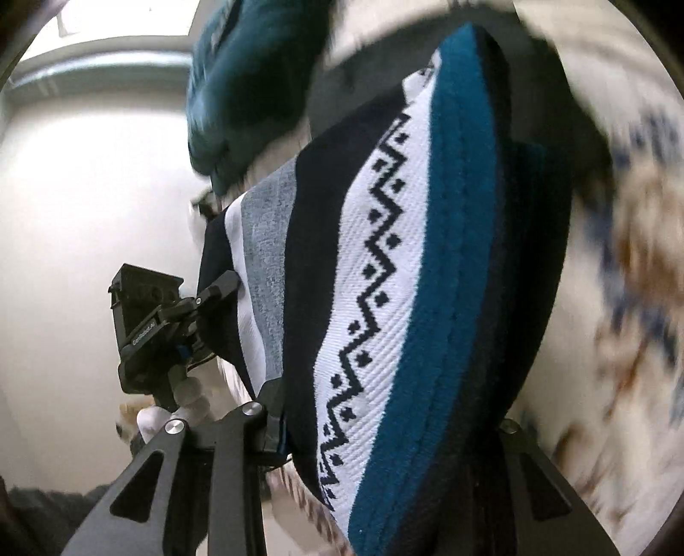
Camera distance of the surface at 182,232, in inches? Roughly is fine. 69 in.
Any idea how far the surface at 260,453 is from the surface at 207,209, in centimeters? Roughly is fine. 192 cm.
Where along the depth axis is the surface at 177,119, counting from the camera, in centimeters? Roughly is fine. 154 cm.
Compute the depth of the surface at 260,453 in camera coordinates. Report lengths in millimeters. 68 mm.
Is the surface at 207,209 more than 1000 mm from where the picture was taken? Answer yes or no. Yes.
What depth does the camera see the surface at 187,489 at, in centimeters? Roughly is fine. 5 cm.
